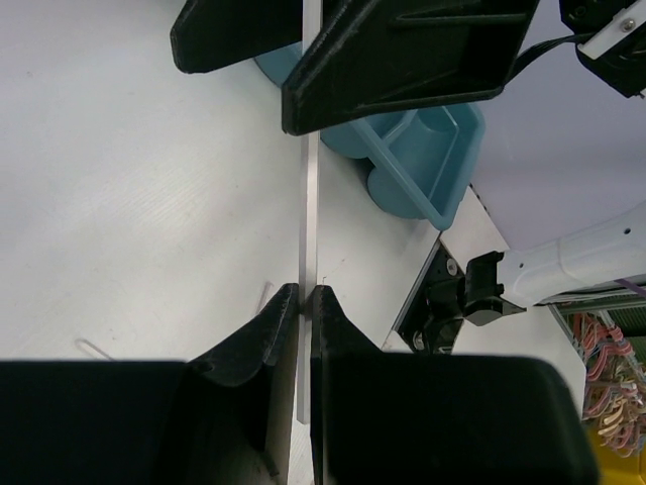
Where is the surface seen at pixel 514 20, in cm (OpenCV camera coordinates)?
(5.8, -6.8, 11.7)

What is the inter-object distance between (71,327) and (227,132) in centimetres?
26.2

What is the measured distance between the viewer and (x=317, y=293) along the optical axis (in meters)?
0.13

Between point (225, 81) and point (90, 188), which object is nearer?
point (90, 188)

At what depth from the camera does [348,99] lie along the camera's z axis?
0.332ft

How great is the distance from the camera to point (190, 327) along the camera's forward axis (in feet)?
1.25

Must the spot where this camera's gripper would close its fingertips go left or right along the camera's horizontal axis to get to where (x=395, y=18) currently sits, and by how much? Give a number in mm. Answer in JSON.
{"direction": "right", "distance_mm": 24}

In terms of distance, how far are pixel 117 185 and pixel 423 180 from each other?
44.8 cm

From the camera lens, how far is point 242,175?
46.0 cm

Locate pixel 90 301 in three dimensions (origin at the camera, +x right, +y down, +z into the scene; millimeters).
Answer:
(-195, 45, 333)

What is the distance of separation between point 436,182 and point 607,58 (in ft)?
1.38

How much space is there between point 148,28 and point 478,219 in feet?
2.13

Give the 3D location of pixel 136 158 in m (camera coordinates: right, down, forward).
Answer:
(-0.180, -0.089, 0.386)

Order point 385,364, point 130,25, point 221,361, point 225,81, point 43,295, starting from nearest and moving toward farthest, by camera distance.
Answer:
point 385,364
point 221,361
point 43,295
point 130,25
point 225,81

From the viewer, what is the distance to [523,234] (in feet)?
2.69

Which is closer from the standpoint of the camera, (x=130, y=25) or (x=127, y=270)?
(x=127, y=270)

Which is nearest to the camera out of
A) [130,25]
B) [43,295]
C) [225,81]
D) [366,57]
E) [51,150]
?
[366,57]

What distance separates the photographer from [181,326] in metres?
0.38

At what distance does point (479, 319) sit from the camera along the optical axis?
544 mm

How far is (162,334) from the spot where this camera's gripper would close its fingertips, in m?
0.26

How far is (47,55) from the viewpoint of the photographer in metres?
0.35

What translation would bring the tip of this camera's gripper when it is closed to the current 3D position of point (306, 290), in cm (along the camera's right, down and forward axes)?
(0.1, -0.3, -1.3)

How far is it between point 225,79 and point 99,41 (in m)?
0.14

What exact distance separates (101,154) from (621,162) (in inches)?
29.89

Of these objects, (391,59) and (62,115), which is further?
(62,115)

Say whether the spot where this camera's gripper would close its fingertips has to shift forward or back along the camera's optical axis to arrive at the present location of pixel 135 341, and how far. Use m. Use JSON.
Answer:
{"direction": "forward", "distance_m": 0.199}

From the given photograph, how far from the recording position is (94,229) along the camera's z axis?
0.35 m
